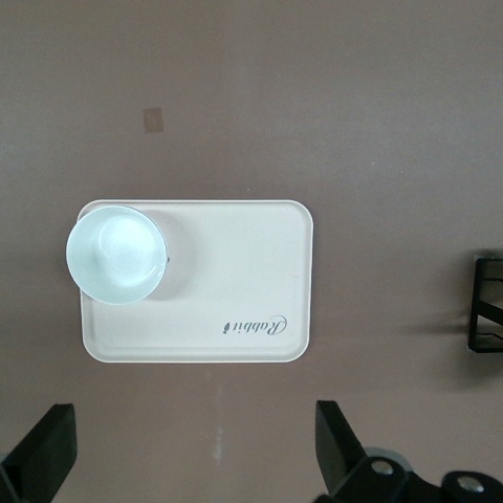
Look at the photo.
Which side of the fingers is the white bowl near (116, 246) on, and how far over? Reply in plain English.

Centering the tool tip on the white bowl calls for a sideways translation of 12.7 cm left.

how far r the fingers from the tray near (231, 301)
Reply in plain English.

The Euclidean distance from the gripper fingertips to the tray is 39.0 cm.

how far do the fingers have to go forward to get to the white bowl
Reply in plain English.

In the pointing direction, the distance still to close between the jaws and the white bowl is 36.4 cm.

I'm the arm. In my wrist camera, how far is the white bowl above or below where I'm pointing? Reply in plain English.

To line the gripper up with the white bowl in its own frame, it must move 4.2 cm up.

